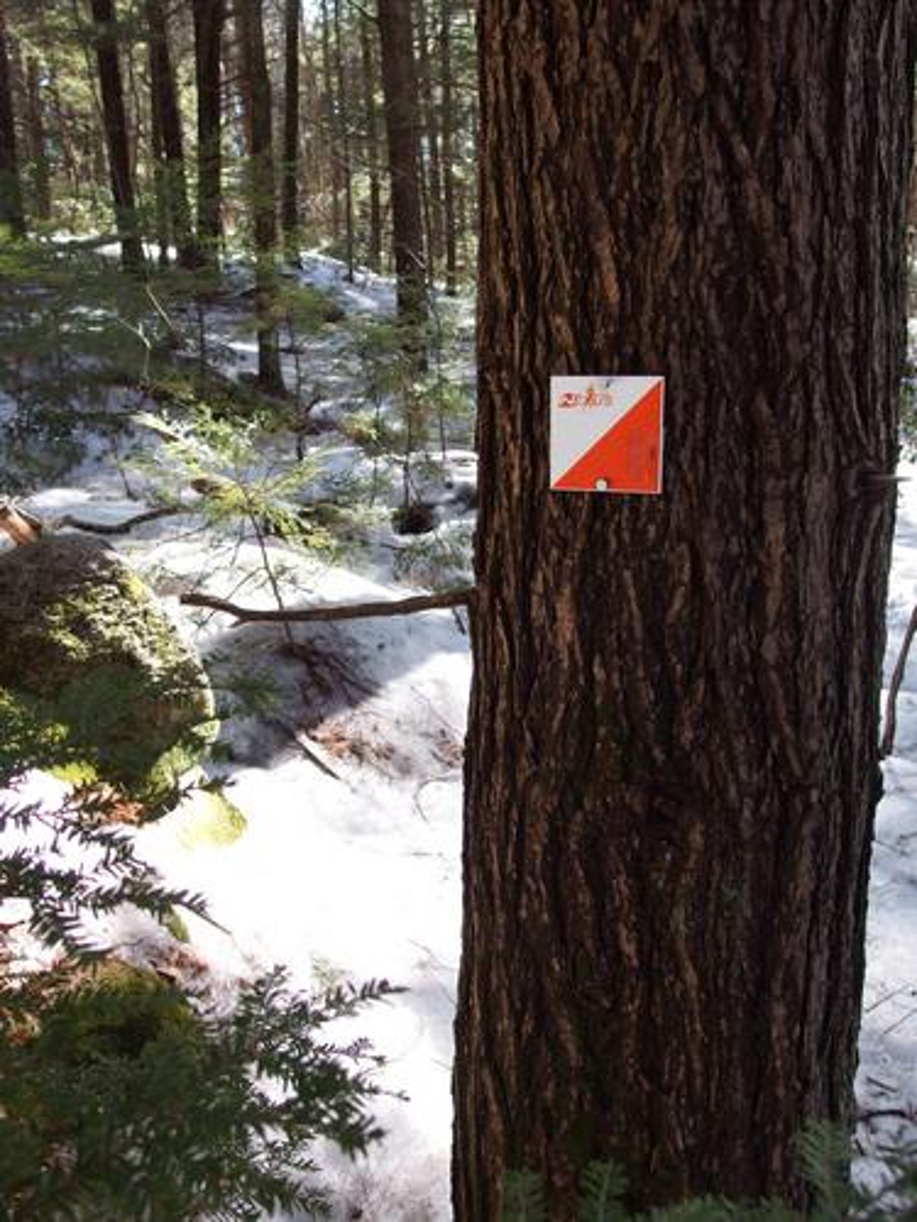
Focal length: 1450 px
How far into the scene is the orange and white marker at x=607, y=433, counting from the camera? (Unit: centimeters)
approximately 125.1 cm

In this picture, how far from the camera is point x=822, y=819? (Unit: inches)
approximately 51.8 in

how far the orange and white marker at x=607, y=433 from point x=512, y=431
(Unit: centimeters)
approximately 10.9 cm

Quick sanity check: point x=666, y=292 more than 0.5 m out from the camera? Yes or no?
yes

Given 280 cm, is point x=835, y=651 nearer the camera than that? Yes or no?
yes

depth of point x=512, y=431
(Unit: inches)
approximately 52.1 in

